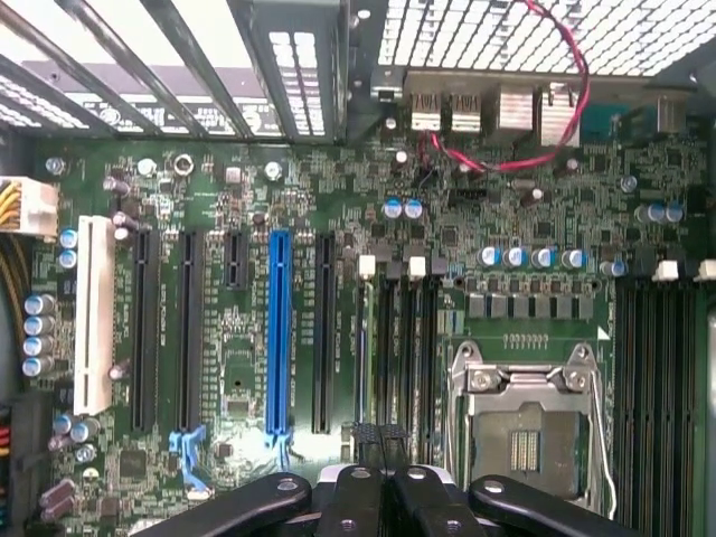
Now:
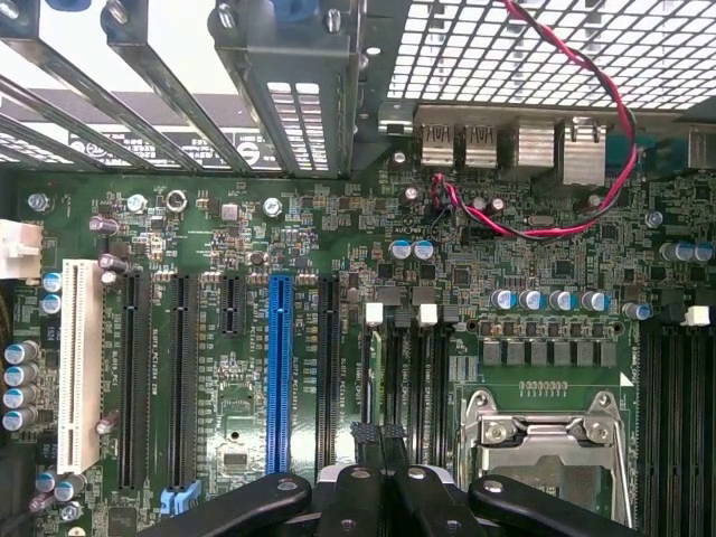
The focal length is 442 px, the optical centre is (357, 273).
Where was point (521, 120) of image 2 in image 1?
[502, 86]
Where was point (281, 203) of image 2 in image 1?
[281, 167]
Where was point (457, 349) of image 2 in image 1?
[444, 304]
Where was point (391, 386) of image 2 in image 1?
[383, 337]
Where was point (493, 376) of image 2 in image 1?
[479, 329]
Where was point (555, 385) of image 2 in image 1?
[536, 338]
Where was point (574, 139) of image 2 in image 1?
[551, 104]
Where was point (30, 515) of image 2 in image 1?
[48, 454]
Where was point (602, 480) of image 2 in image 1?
[580, 425]
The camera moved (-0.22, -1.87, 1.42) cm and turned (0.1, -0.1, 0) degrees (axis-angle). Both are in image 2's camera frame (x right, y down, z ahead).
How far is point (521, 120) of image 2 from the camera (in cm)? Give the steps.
In image 1: (502, 86)
Lens distortion: small
Without the rotation = (502, 86) rotated by (-0.1, 0.1, 0) degrees = (503, 87)
Shift in y = 87 − 120 = -33 px
Pixels from centre = 87 − 273 = -186 px
Depth = (focal length × move down − pixels from centre × move ahead) / shift = (442 × (-1.87) − (-186) × 1.42) / (-33) = (-826.54 − (-264.12)) / (-33) = -562.42 / (-33) = 17.0 cm
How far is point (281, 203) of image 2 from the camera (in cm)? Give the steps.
In image 1: (281, 167)
Lens distortion: small
Without the rotation = (281, 167) rotated by (-0.1, 0.1, 0) degrees = (282, 168)
Shift in y = 168 − 203 = -35 px
Pixels from centre = 168 − 273 = -105 px
Depth = (focal length × move down − pixels from centre × move ahead) / shift = (442 × (-1.87) − (-105) × 1.42) / (-35) = (-826.54 − (-149.1)) / (-35) = -677.44 / (-35) = 19.4 cm
